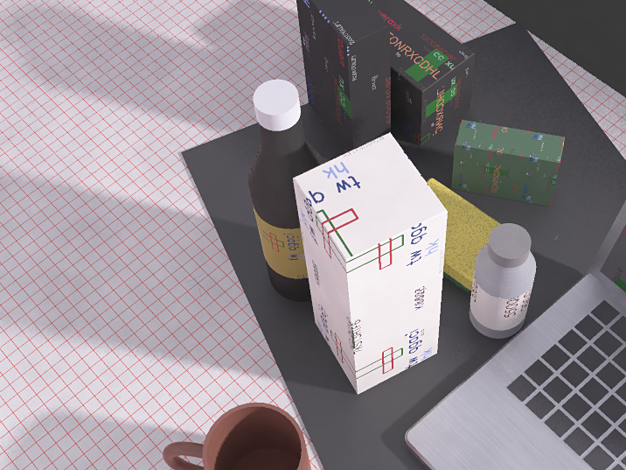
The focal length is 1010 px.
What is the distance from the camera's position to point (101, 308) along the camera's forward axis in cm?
85.7

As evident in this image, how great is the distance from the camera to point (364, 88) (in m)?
0.832

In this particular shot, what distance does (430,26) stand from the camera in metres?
0.893

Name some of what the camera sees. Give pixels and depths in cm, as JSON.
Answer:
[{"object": "box", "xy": [344, 57], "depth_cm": 79.5}, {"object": "bottle", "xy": [277, 188], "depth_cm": 71.5}]

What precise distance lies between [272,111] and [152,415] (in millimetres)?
285

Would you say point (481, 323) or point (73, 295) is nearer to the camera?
point (481, 323)

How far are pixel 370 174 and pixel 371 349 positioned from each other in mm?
152

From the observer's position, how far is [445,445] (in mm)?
759

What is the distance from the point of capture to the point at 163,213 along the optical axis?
904mm

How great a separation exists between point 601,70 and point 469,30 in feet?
1.373

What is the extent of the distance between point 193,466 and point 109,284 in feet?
0.641

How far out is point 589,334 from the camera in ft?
2.612

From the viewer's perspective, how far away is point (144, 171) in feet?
3.049

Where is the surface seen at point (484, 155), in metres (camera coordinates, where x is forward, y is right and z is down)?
(0.838, 0.142, -0.066)

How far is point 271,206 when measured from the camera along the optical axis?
0.727 m

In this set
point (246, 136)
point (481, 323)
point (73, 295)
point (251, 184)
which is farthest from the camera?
point (246, 136)

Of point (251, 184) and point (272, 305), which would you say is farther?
point (272, 305)

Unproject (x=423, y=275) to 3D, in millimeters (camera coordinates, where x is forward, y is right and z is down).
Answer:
(688, 75, 27)
